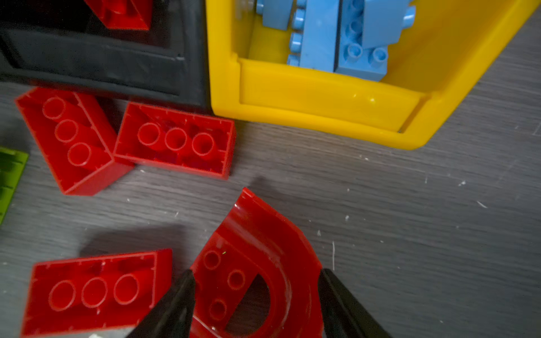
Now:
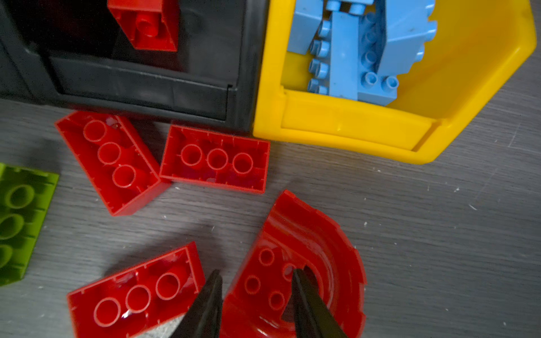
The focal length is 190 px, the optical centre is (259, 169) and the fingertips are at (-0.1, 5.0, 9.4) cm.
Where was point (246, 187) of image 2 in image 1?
[205, 170]
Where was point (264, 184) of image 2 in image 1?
[225, 167]
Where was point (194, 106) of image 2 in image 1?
[148, 80]
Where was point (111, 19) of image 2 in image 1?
out of view
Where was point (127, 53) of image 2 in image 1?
[98, 32]
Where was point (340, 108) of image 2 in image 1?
[307, 80]
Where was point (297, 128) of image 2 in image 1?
[259, 104]
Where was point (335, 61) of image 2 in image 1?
[309, 30]
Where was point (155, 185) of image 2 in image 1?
[110, 165]
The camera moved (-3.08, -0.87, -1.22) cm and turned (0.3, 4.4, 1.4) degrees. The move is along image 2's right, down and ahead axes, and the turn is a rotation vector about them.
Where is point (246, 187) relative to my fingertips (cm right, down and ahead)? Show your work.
Same point in image 1: (205, 170)
Lens distortion: small
Without the rotation = (205, 170) rotated by (-0.3, -4.4, -1.4) degrees = (189, 173)
Shift in x = 189 - 246 = -57 px
Pixels from centre = 189 - 259 = -70 px
Depth = (focal length · move right - pixels from centre · move ahead) / shift = (190 · (-3.08) - (-70) · (-1.22)) / (-57) = (-585.2 - 85.4) / (-57) = -670.6 / (-57) = 11.8 cm
Right of the camera = (x - centre x) · depth / focal length = (246 - 259) · 11.8 / 190 = -0.8 cm
Down from the camera = (y - centre y) · depth / focal length = (187 - 169) · 11.8 / 190 = 1.1 cm
Offset = (right, down, depth) - fingertips = (-0.8, 1.1, 11.8) - (-0.1, 5.0, 9.4) = (-0.7, -3.9, 2.4) cm
Would the fingertips close on that exact spot? no
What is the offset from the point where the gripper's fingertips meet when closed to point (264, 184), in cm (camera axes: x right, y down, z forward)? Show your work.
Same point in image 1: (225, 167)
Lens distortion: small
Without the rotation = (225, 167) rotated by (-0.3, -4.4, -1.4) degrees = (210, 169)
Shift in x = 210 - 264 = -54 px
Pixels from centre = 210 - 259 = -49 px
Depth = (focal length · move right - pixels from centre · move ahead) / shift = (190 · (-3.08) - (-49) · (-1.22)) / (-54) = (-585.2 - 59.78) / (-54) = -644.98 / (-54) = 11.9 cm
Right of the camera = (x - centre x) · depth / focal length = (264 - 259) · 11.9 / 190 = 0.3 cm
Down from the camera = (y - centre y) · depth / focal length = (184 - 169) · 11.9 / 190 = 0.9 cm
Offset = (right, down, depth) - fingertips = (0.3, 0.9, 11.9) - (-0.1, 5.0, 9.4) = (0.4, -4.1, 2.5) cm
Would the fingertips close on that exact spot? no
